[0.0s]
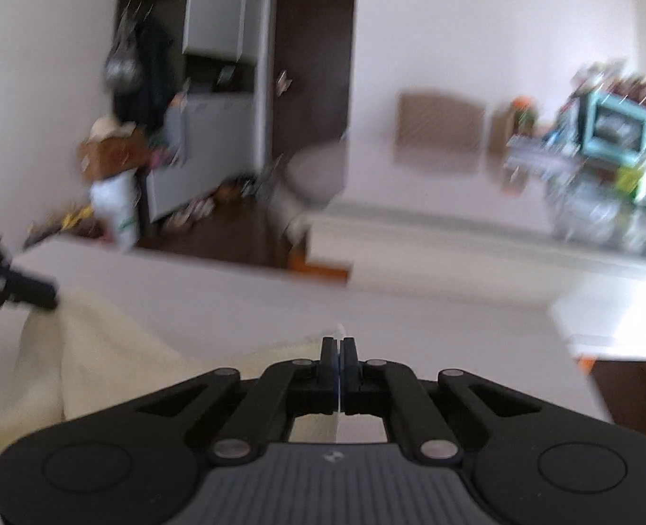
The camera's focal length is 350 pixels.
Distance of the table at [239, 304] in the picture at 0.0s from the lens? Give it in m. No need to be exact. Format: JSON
{"value_m": 0.4}
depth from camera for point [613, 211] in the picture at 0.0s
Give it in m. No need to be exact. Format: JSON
{"value_m": 0.4}
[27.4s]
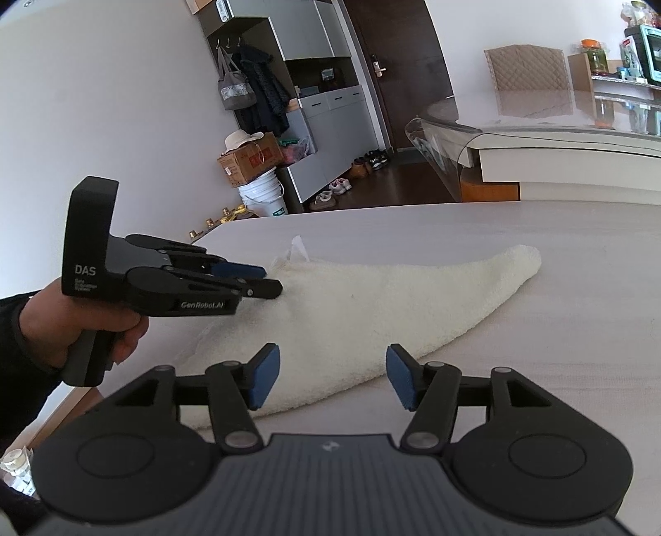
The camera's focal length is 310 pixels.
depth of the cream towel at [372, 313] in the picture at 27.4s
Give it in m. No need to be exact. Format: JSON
{"value_m": 0.2}
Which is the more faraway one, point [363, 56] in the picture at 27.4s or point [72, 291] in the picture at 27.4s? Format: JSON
{"value": "point [363, 56] in the picture at 27.4s"}
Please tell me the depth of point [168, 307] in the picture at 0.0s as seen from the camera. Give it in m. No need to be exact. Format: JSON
{"value_m": 0.3}
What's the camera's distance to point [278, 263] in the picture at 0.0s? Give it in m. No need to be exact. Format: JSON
{"value_m": 1.9}
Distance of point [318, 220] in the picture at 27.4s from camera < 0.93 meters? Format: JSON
{"value": true}
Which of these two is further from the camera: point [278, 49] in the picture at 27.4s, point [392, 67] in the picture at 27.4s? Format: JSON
{"value": "point [392, 67] in the picture at 27.4s"}
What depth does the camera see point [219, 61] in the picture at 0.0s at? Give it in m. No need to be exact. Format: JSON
{"value_m": 2.7}
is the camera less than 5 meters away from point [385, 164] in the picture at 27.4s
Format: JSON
{"value": true}
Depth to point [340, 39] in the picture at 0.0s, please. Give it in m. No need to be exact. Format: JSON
{"value_m": 2.8}
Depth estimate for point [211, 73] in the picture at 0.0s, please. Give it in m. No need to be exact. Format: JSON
{"value_m": 2.8}
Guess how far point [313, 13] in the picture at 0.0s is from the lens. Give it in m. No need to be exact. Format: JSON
{"value_m": 2.8}
